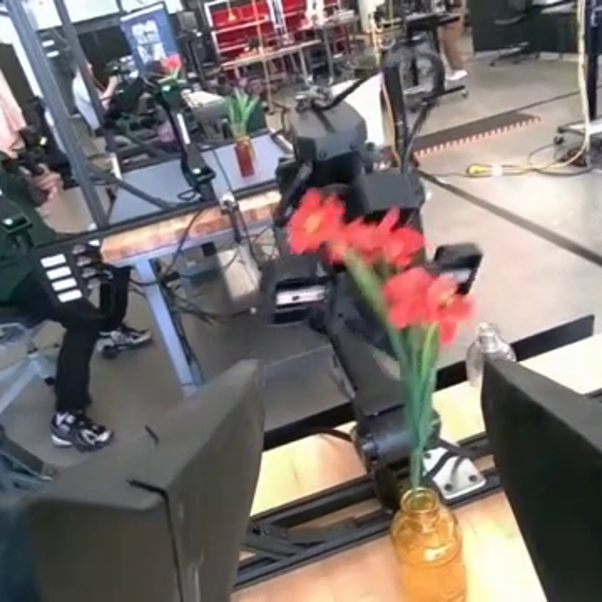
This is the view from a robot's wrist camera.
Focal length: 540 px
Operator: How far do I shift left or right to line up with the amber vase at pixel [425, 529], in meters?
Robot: right: 0.086 m
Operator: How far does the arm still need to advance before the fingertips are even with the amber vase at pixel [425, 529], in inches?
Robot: approx. 11.2 in
